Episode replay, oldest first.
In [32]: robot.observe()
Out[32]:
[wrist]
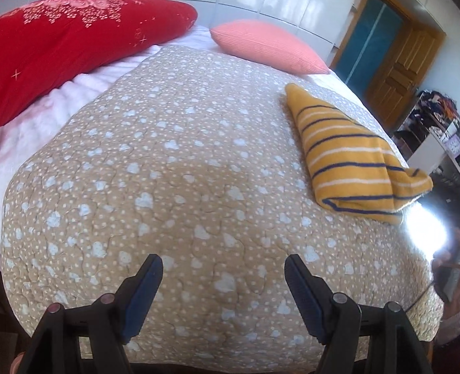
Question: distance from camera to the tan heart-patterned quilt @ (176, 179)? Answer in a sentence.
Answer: The tan heart-patterned quilt @ (176, 179) sits about 0.206 m away.

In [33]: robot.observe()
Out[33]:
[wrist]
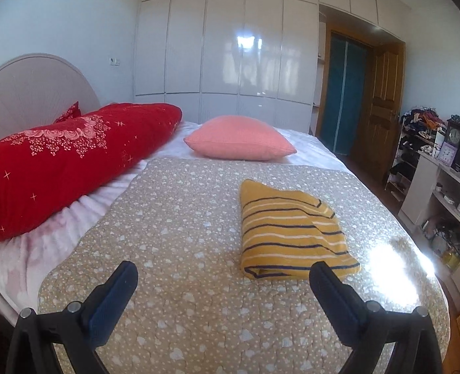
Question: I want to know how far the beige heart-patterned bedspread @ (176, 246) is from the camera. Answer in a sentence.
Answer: That's 0.369 m.

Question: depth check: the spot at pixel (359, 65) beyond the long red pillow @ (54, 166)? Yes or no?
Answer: yes

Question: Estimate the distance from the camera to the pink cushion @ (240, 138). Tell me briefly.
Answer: Depth: 0.736 m.

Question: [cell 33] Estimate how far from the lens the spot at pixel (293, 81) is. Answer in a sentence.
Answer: The spot at pixel (293, 81) sits about 1.977 m away.

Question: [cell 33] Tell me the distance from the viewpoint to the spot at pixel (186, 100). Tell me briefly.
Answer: Around 2.142 m.

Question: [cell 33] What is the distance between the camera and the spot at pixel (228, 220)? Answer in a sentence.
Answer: The depth is 0.454 m.

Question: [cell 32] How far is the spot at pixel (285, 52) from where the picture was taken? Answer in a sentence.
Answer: It's roughly 0.540 m from the lens.

